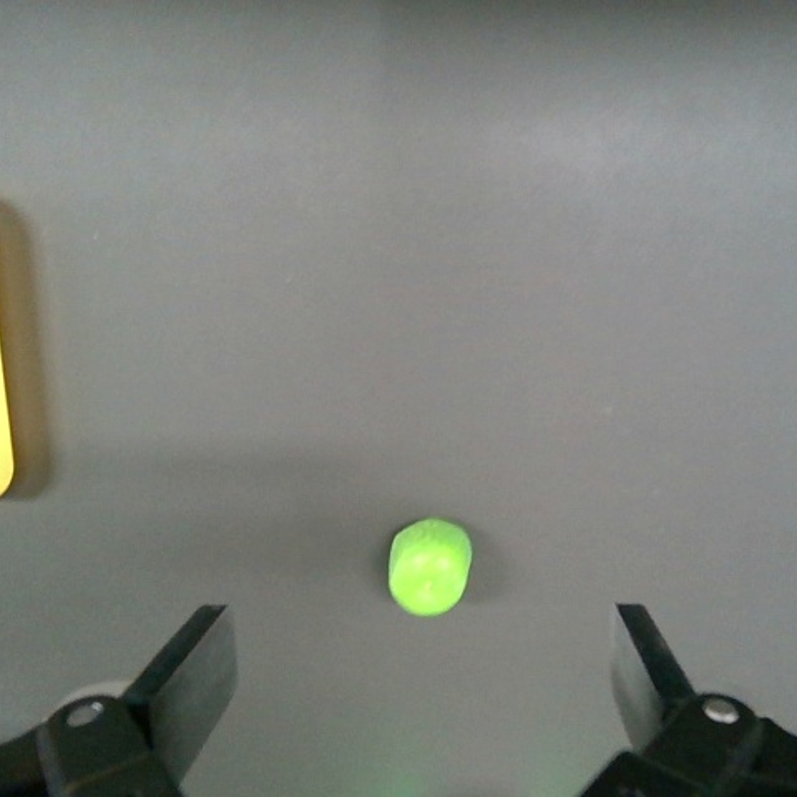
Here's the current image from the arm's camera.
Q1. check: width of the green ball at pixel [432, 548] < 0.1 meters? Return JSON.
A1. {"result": true}

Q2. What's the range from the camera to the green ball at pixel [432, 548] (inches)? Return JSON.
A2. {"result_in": 20.8}

